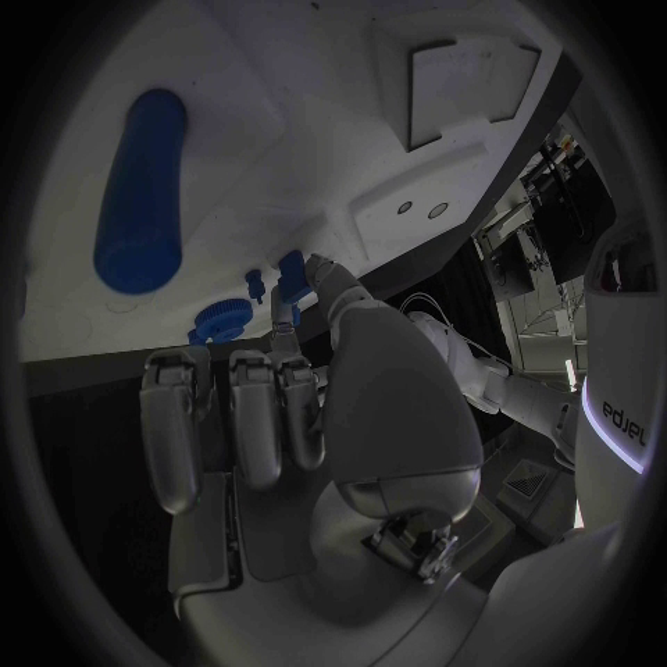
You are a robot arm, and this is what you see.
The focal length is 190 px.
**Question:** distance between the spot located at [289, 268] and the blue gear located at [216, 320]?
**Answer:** 0.086 m

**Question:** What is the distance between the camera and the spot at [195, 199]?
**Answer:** About 0.061 m from the camera.

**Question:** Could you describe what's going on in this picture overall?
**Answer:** A robot's hand with grey fingers fills the foreground, seen through a dark-edged fisheye lens. Beyond it, several blue parts sit on a pale surface with recessed shapes, and another robotic hand is reaching in near them. The robot's white body and some equipment are visible on the right.

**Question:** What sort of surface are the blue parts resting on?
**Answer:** A smooth white tabletop

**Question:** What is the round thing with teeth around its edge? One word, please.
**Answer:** Gear

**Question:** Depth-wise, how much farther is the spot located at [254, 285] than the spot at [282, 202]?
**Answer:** The spot located at [254, 285] is 0.049 m farther back.

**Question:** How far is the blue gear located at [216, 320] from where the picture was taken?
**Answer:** Roughly 0.157 m.

